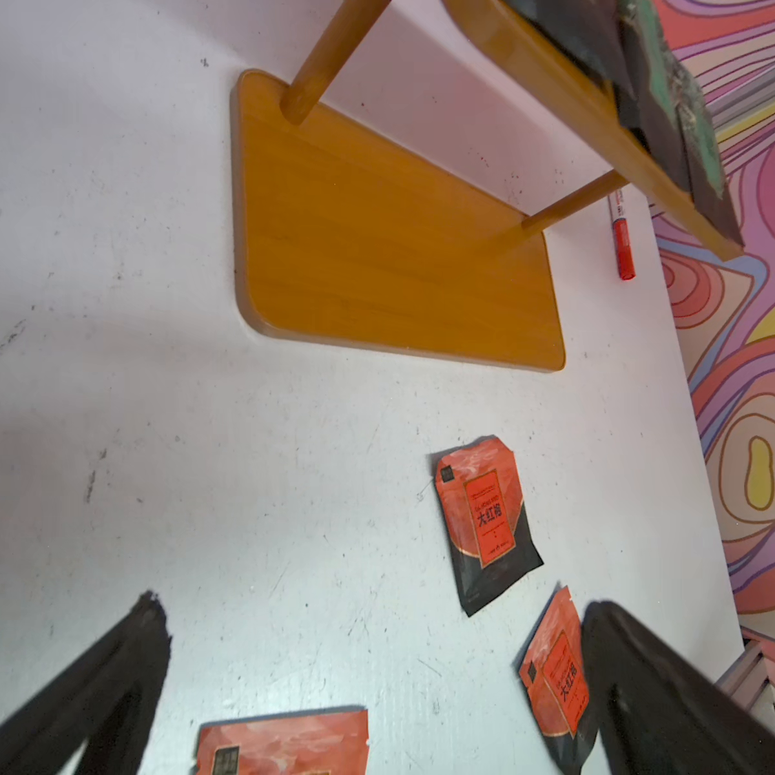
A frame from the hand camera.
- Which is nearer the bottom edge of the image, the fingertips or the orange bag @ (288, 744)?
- the orange bag @ (288, 744)
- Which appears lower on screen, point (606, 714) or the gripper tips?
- point (606, 714)
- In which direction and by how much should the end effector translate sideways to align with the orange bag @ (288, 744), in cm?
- left: 3.5 centimetres
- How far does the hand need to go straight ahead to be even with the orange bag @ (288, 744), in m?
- 0.032 metres
